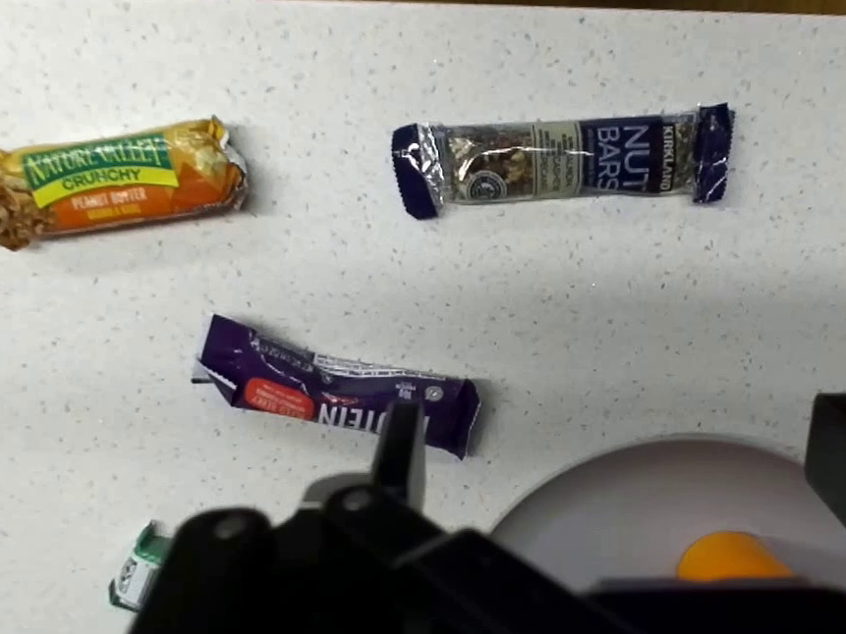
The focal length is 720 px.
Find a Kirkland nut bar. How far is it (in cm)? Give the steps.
Location: (652, 155)
Edges: (395, 173), (728, 152)
Size in the image = √((728 - 395)² + (173 - 152)²) = 334 px
Physical size ≈ 16.1 cm
Distance from the camera = focal length × physical size / size in the image = 720 × 16.1 / 334 = 34.7 cm
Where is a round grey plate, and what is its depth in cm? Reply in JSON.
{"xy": [608, 521], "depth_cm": 42.0}
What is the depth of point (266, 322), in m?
0.380
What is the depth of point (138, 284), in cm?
37.2
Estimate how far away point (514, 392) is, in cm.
39.6
